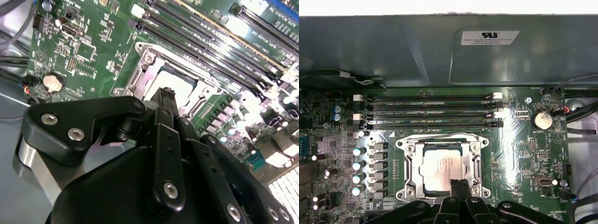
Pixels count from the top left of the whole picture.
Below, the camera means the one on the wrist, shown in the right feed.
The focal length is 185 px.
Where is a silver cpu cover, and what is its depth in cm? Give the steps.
Location: (412, 162)
Opposite edges: (404, 168), (481, 165)
Span in pixels = √((481 − 404)² + (168 − 165)²) = 77 px
Real span ≈ 8.3 cm
Depth = focal length × real span ÷ span in pixels = 185 × 8.3 ÷ 77 = 19.9 cm
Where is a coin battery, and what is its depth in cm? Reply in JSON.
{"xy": [542, 120], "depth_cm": 20.5}
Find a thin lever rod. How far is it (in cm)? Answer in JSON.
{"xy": [439, 136], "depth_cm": 20.2}
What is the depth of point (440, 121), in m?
0.21
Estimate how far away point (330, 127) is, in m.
0.20
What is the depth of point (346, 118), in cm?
20.7
